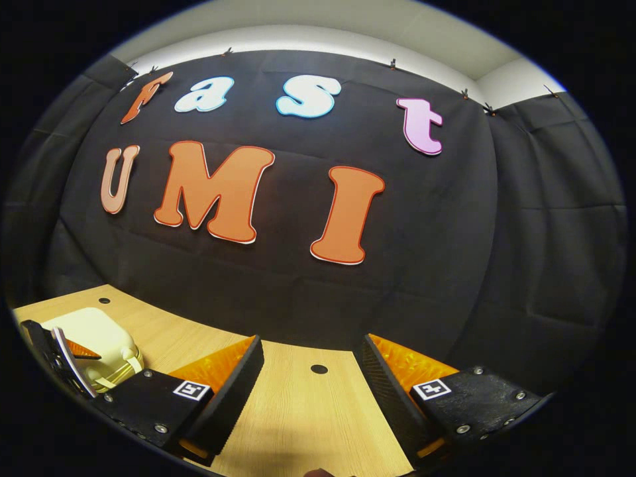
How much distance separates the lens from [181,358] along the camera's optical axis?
406mm

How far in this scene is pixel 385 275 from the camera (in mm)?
609

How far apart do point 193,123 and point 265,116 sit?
25.7 cm

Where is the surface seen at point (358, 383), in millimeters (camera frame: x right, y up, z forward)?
(122, -471, 470)

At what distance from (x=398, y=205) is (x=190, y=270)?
674mm

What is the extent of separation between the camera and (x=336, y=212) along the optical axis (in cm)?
57.8

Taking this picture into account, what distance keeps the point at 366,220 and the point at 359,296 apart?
25.7 centimetres

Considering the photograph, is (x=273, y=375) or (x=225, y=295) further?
(x=225, y=295)

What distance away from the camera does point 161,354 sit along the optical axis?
1.248ft

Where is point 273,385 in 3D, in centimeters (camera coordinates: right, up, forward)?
(-11.1, -42.6, 41.6)

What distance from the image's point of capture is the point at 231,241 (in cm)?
56.8

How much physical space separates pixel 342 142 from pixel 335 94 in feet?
0.704

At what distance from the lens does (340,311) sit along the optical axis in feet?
2.020

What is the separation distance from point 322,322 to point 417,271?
0.348 metres

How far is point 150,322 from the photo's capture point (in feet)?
1.653

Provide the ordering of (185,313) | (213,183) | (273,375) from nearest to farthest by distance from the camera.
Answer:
(273,375), (213,183), (185,313)

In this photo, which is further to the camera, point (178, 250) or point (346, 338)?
point (346, 338)

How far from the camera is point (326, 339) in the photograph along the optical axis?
0.631m

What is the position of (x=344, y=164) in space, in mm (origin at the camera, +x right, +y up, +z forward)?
(75, 237, 567)

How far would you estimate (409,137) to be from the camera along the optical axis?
56.8cm

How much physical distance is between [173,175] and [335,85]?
62.4 centimetres

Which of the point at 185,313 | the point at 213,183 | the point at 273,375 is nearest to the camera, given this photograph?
the point at 273,375
